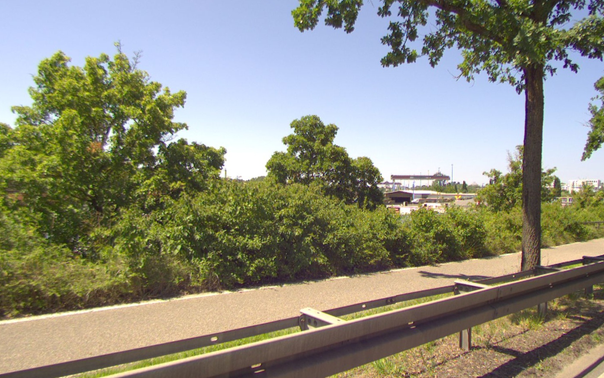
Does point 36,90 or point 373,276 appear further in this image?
point 36,90

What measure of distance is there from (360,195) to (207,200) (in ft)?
34.4

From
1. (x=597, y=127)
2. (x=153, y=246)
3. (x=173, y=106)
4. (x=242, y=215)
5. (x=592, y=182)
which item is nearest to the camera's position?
(x=153, y=246)

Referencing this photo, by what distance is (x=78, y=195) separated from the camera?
28.5ft

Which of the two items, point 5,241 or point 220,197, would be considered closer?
point 5,241

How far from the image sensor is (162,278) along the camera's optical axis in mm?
5964

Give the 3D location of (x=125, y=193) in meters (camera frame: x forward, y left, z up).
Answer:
(7.73, 3.15, -0.08)

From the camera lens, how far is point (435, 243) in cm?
1045

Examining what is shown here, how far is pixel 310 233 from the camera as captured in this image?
910cm

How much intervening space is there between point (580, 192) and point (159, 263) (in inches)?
1771

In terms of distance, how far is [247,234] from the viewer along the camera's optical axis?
7241 millimetres

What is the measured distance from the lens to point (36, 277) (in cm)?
509

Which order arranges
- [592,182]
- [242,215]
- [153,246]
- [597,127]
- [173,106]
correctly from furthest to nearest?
[592,182]
[597,127]
[173,106]
[242,215]
[153,246]

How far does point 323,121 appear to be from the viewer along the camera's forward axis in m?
18.4

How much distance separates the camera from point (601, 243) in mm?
17640

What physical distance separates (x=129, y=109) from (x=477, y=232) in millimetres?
9037

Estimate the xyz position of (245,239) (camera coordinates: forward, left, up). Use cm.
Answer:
(686, 90, -78)

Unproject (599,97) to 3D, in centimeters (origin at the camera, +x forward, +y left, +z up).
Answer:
(1678, -1163, 345)

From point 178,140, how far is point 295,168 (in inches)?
231

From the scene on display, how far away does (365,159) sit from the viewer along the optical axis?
1715 cm

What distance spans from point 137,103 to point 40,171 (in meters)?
1.98

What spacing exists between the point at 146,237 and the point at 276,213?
2.20 meters

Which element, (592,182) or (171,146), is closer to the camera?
(171,146)
